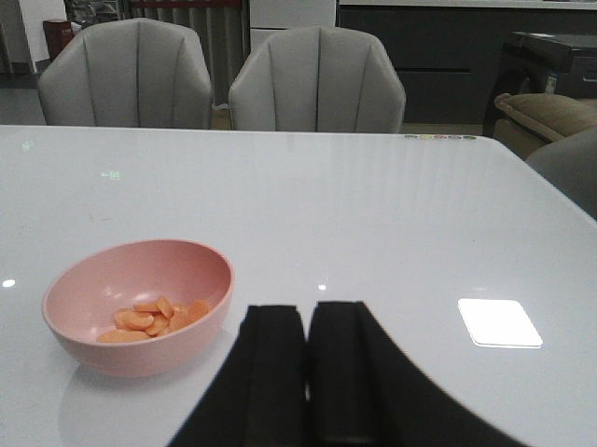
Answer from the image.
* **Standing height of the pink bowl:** 2.3 in
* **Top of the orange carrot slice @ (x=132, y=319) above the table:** 0.6 in
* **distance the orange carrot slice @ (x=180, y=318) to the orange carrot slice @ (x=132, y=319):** 1.6 in
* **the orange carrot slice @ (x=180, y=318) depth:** 14.5 in
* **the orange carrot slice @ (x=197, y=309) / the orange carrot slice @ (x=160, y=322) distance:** 1.2 in
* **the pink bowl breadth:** 5.1 in
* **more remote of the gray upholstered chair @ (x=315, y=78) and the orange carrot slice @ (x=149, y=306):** The gray upholstered chair
